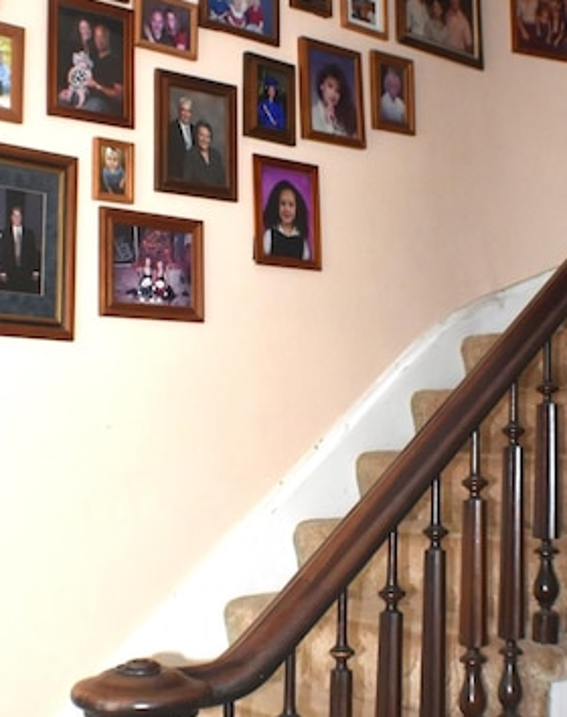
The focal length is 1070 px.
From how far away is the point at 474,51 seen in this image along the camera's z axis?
3.50m

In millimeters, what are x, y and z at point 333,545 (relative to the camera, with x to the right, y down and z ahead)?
(80, 304, 1725)

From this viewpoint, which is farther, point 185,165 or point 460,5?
point 460,5

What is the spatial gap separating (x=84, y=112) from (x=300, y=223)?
69 centimetres

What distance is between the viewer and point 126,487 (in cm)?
259

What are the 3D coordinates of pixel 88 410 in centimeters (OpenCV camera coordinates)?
(-46, 12, 253)

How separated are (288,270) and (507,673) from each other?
1.30 metres

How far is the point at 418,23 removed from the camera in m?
3.33

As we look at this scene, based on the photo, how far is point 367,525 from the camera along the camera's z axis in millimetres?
1754

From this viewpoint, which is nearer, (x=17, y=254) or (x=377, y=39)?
(x=17, y=254)

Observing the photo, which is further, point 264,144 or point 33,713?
point 264,144

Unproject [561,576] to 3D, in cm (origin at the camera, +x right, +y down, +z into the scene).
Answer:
(61, 48, 234)

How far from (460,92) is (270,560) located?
5.35 ft

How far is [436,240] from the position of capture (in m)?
3.34

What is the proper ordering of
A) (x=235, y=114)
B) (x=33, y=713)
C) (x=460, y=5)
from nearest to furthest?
(x=33, y=713) → (x=235, y=114) → (x=460, y=5)

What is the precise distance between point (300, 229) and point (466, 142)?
2.62 feet

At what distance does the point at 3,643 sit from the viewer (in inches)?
93.3

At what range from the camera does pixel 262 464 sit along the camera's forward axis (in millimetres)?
2856

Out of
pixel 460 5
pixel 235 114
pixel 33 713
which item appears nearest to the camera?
pixel 33 713

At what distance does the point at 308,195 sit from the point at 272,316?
0.37 metres

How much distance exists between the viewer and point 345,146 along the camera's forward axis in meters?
3.10

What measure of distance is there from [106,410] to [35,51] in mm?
852

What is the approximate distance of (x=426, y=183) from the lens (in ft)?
10.9
